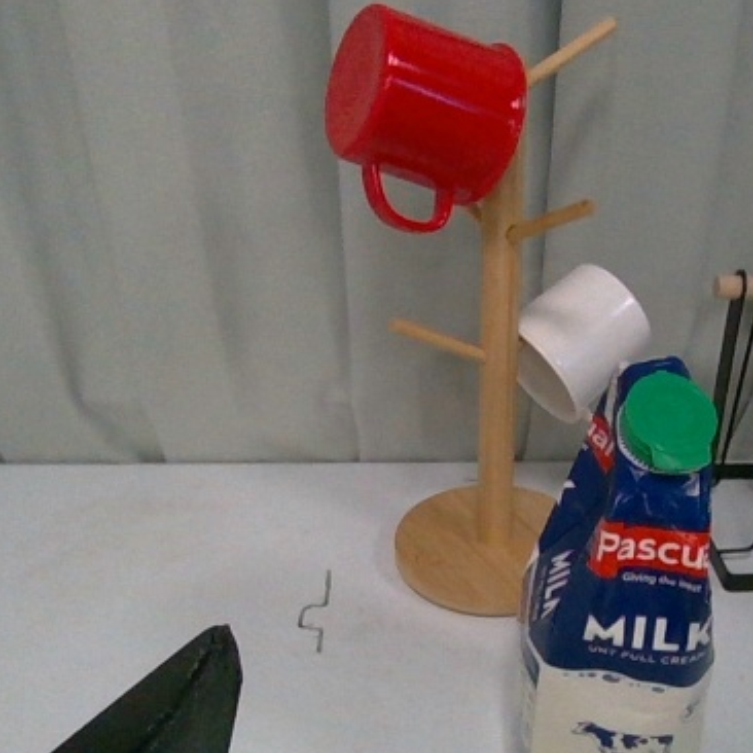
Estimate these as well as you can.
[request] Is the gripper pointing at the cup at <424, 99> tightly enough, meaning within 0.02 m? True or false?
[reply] false
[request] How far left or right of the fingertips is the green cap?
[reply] right 0.049 m
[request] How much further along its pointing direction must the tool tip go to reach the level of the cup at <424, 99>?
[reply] about 0.296 m
